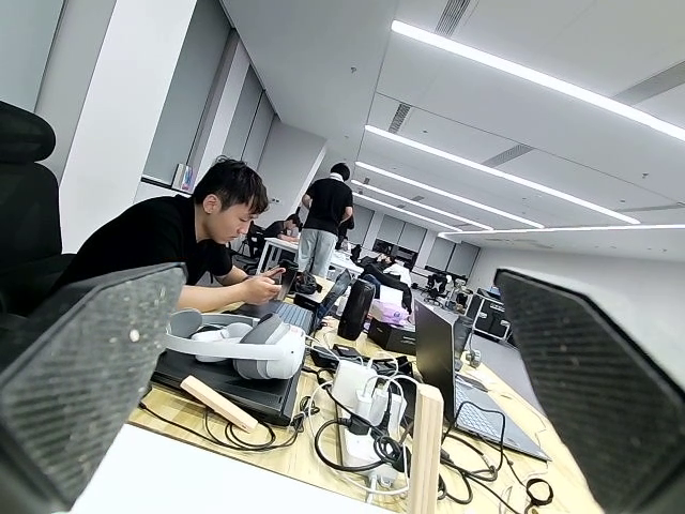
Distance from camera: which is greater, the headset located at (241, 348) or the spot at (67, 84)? spot at (67, 84)
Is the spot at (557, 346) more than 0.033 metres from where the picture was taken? yes
